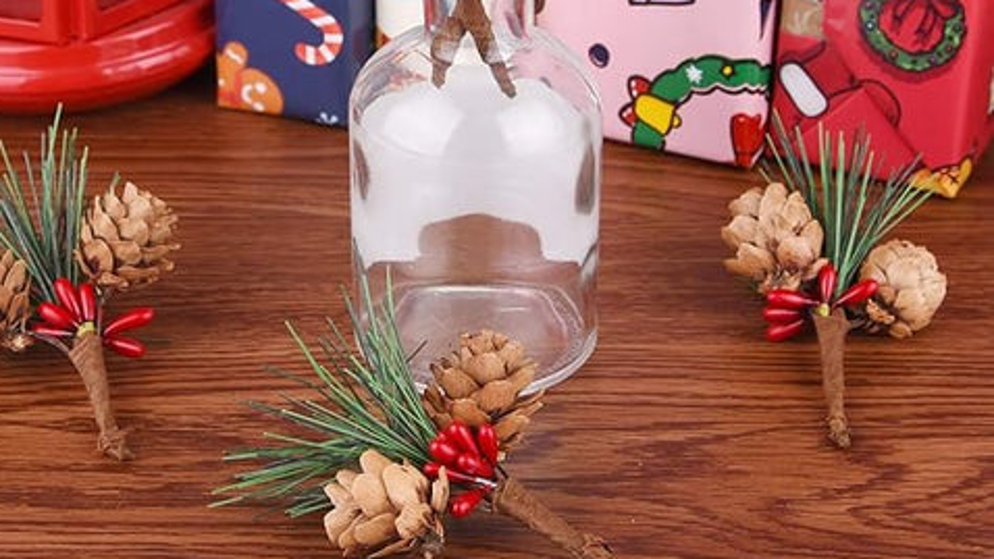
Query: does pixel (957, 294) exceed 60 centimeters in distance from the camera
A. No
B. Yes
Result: B
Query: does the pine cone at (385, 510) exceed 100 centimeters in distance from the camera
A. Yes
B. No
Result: B
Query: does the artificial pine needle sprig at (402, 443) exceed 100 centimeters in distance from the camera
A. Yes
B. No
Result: B
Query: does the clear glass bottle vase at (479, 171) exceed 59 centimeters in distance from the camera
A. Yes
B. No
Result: A
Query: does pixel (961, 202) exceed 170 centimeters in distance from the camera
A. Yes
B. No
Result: B
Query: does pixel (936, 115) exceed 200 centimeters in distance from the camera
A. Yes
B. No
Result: B
